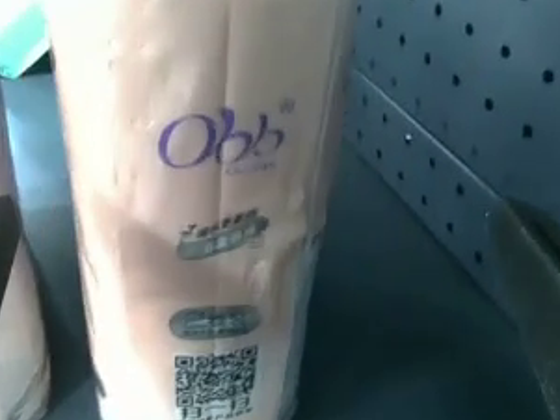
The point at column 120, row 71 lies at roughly 130 mm from the camera.
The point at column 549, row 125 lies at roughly 279 mm from the camera.
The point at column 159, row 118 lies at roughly 133 mm from the camera.
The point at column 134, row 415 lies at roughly 204 mm from the camera.
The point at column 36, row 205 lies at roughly 355 mm from the camera.
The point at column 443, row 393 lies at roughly 268 mm from the camera.
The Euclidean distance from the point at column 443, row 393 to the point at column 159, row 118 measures 192 mm.
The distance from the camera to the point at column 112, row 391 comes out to 202 mm.
